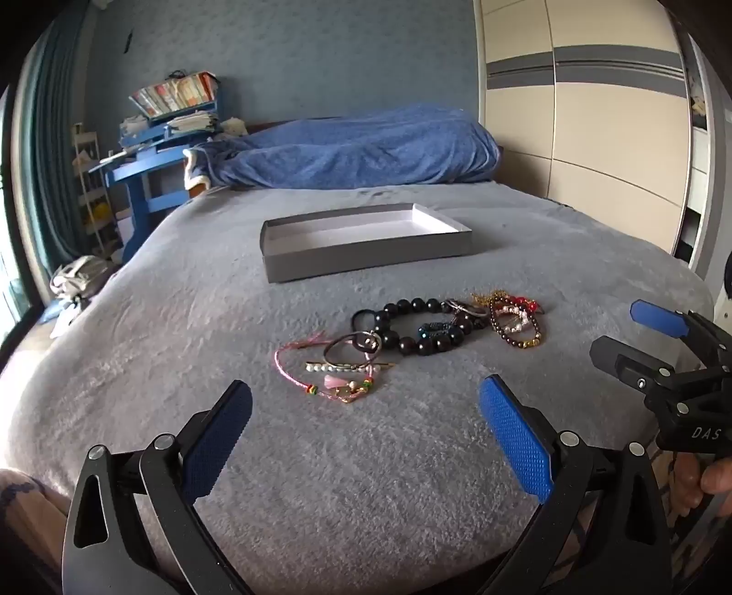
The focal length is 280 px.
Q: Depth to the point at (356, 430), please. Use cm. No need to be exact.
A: 16
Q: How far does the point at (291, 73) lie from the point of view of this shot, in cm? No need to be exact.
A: 137
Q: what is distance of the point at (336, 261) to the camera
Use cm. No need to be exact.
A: 34
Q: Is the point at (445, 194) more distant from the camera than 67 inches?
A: No.
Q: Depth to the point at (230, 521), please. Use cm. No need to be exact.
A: 10
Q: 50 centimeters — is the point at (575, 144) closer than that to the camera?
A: No.
